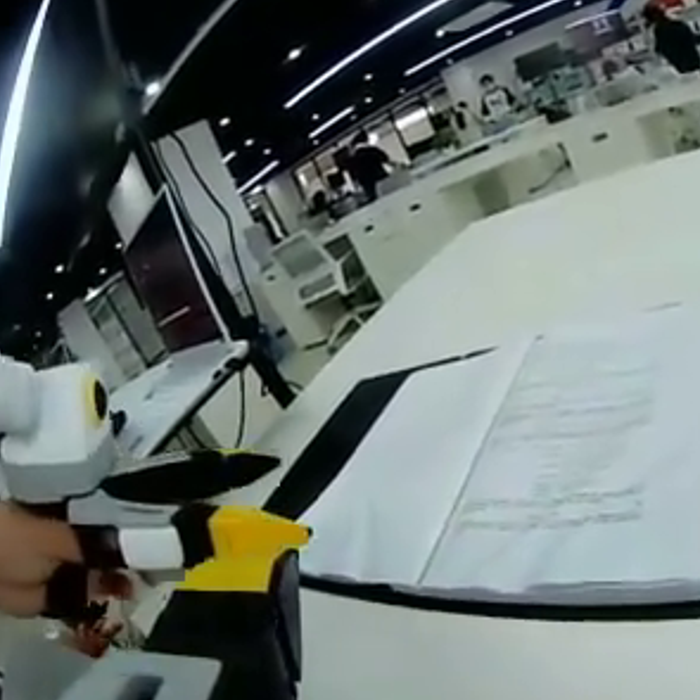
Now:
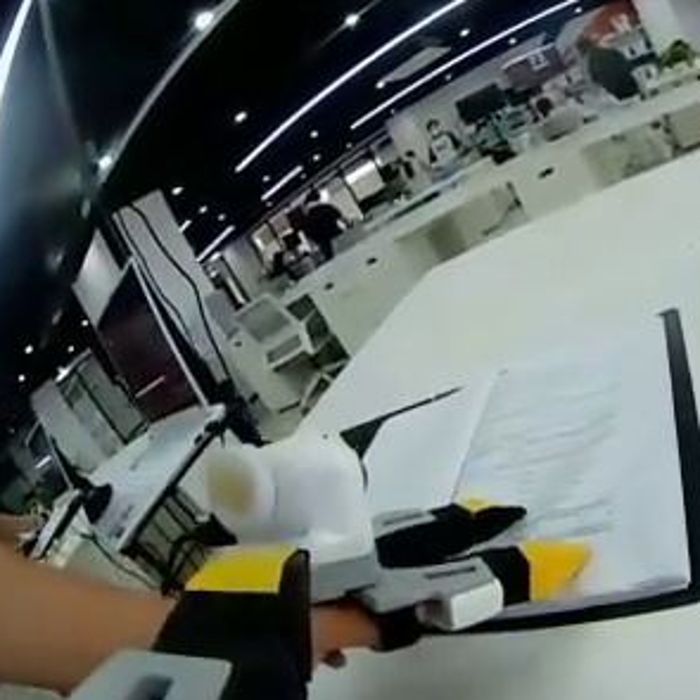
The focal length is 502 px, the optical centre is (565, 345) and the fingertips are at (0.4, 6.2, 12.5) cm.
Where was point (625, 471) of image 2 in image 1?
[658, 461]
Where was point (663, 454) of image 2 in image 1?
out of view
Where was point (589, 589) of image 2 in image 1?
[610, 584]
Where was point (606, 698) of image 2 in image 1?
out of view
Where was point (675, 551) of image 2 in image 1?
out of view
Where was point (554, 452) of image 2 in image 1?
[586, 428]
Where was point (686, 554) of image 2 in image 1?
out of view
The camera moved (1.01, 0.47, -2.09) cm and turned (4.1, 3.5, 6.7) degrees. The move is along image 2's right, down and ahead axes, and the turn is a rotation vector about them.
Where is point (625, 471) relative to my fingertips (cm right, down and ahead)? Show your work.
Same point in image 1: (658, 461)
Lens distortion: too large to triangulate
Depth ~ 32.6 cm
Right of the camera ~ 4.0 cm
Down from the camera ~ 8.4 cm
From the fingertips = (right, down, depth) - fingertips = (4.0, 8.4, 32.6) - (0.4, 6.2, 12.5) = (3.6, 2.2, 20.1) cm
Between the fingers? no
